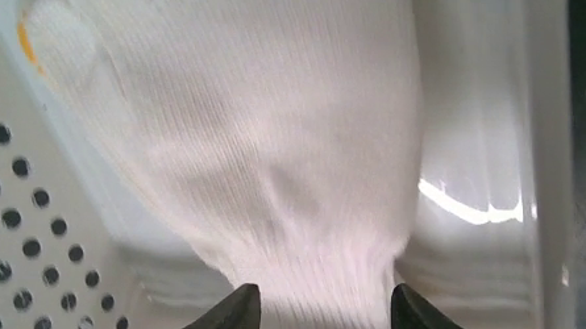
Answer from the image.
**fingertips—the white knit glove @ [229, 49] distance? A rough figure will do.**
Distance from the fingertips to the white knit glove: 82 mm.

